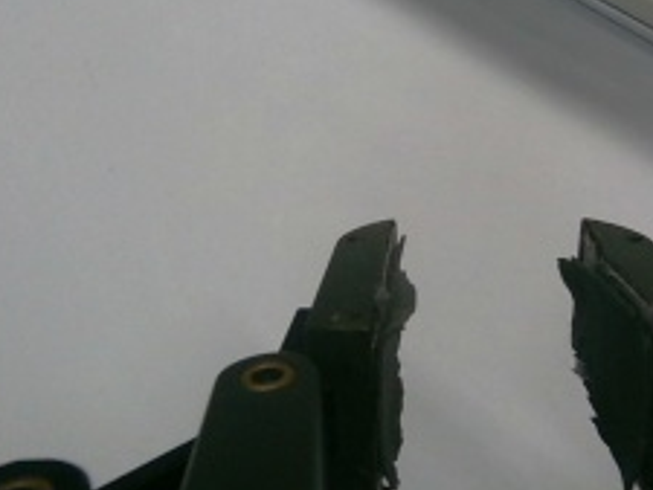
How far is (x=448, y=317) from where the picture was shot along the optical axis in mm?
166

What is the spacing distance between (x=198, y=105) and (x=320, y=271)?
0.241ft

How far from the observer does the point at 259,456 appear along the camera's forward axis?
0.061m

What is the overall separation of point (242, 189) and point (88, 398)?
0.226ft

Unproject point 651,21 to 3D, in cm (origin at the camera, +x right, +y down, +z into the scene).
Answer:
(10.9, -7.6, 19.6)

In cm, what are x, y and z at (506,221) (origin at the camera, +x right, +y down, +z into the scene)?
(5.2, -0.7, 17.7)

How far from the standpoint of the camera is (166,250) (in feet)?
0.613

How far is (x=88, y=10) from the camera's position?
0.239m

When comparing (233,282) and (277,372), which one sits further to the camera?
(233,282)

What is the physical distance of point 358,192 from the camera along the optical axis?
7.40 inches

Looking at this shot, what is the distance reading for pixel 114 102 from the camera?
0.710 ft

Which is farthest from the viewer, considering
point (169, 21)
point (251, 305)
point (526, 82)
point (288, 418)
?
point (169, 21)

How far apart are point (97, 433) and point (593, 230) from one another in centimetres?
12.8

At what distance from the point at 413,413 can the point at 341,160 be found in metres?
0.080

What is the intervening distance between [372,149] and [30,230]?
101 millimetres

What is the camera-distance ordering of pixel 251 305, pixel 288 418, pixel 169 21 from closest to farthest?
1. pixel 288 418
2. pixel 251 305
3. pixel 169 21

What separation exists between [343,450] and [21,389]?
122 mm

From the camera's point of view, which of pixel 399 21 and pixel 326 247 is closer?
pixel 326 247

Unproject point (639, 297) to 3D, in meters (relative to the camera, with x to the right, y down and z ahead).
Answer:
(0.040, 0.007, 0.076)

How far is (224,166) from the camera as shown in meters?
0.199

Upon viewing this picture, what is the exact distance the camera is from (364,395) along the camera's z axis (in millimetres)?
77

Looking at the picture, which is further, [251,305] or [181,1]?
[181,1]

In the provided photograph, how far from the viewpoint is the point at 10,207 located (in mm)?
201
